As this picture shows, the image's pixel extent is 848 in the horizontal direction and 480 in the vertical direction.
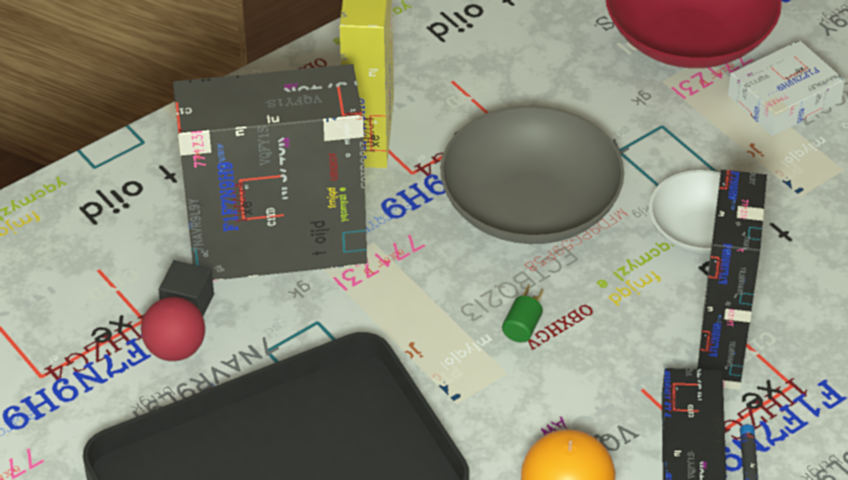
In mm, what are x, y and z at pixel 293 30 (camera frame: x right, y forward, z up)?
(-189, 3486, 303)

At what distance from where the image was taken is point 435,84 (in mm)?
2296

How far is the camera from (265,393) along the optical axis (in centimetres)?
203.7

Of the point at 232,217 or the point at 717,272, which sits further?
the point at 232,217

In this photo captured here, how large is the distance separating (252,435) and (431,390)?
15.7 cm

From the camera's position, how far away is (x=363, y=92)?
2150mm

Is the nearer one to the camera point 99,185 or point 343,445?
point 343,445

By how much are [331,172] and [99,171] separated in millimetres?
280

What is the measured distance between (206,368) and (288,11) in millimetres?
1521

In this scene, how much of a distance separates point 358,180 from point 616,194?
0.792ft

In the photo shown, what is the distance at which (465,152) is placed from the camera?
2201 millimetres

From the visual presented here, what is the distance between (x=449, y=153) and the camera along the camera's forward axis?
2.182 meters

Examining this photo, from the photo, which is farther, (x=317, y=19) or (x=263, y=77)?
(x=317, y=19)

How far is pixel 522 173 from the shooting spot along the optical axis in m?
2.210

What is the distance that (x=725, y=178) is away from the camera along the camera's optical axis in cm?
196.6

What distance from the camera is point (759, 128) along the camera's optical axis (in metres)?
2.254

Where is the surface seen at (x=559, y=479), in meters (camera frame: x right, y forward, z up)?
(0.107, 1.900, -0.189)
